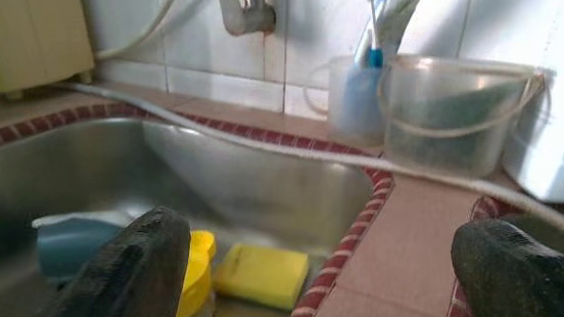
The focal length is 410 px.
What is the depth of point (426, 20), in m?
0.398
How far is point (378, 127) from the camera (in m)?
0.406
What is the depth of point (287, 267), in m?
0.455
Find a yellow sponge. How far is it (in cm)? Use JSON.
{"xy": [257, 274], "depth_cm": 44.7}
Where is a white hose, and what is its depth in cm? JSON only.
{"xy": [482, 187], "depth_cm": 33.0}
